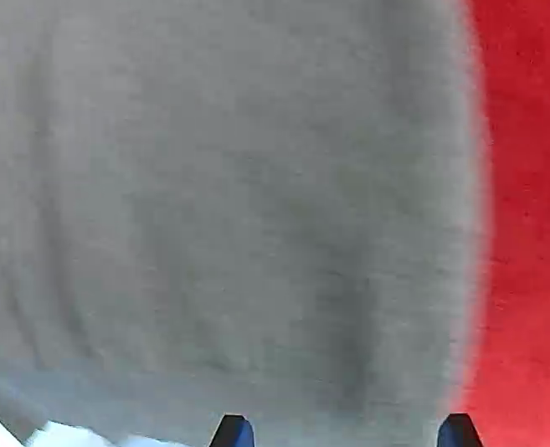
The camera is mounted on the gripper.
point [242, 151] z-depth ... 0.14 m
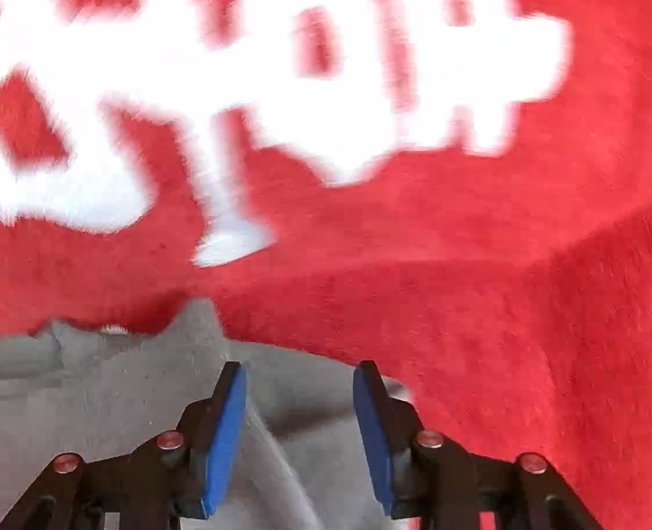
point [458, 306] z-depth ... 0.19 m
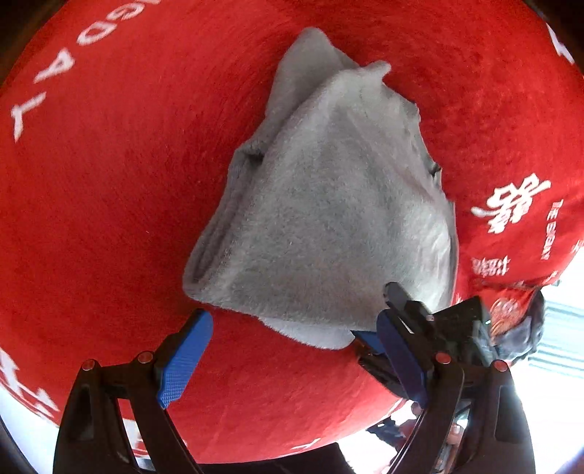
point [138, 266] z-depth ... 0.11 m
